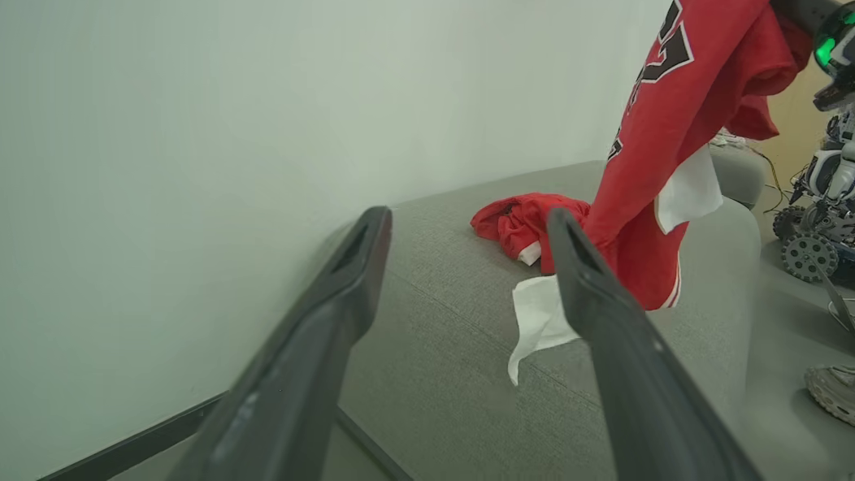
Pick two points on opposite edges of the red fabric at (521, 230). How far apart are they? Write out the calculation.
Physical size: about 8.9 cm
Edge pixels: (507, 254), (543, 193)
Apparent size = sqrt((543 - 507)^2 + (254 - 193)^2) = 71 px
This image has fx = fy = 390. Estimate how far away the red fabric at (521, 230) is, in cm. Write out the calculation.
Depth = focal length * physical size / apparent size = 390 * 8.9 / 71 = 48.9 cm
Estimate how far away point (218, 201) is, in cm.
48.3
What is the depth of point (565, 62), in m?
0.981
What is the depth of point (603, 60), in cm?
115.2
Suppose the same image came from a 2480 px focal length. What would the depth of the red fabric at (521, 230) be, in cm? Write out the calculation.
Depth = focal length * physical size / apparent size = 2480 * 8.9 / 71 = 310.9 cm
